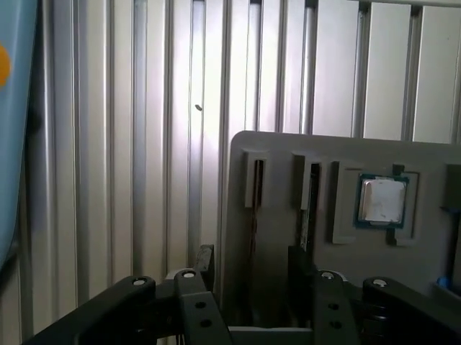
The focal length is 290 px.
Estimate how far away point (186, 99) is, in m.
0.200
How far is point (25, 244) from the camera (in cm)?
20.1
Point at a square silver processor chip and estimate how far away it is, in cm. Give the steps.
Location: (382, 206)
Opposite edges: (379, 224), (385, 177)
Size in the image = sqrt((385 - 379)^2 + (224 - 177)^2) = 47 px
Actual size ≈ 3.3 cm
Depth = focal length * actual size / size in the image = 290 * 3.3 / 47 = 20.4 cm
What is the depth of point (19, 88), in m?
0.164
